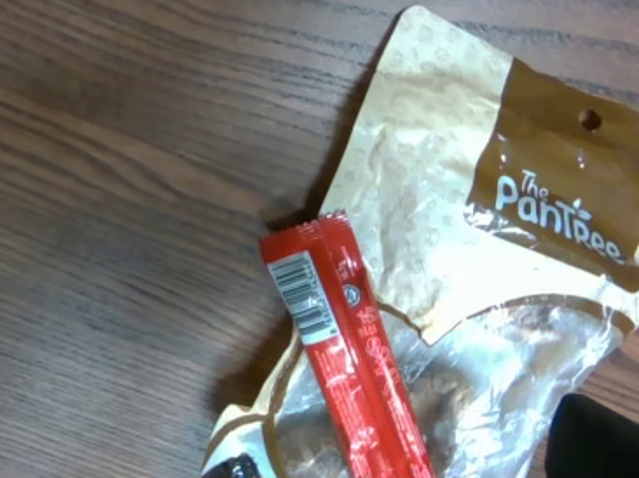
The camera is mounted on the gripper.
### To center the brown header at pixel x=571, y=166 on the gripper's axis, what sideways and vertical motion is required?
115 mm to the right and 5 mm up to line up with the brown header at pixel x=571, y=166.

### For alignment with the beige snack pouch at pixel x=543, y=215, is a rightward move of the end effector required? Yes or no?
yes

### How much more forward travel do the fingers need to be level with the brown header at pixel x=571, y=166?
113 mm.

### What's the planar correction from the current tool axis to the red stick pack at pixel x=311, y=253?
The alignment correction needed for the red stick pack at pixel x=311, y=253 in the gripper frame is 27 mm to the right and 25 mm down.

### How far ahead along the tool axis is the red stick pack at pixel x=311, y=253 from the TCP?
Estimated 107 mm.

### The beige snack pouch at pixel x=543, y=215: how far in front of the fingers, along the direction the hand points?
Something like 104 mm.

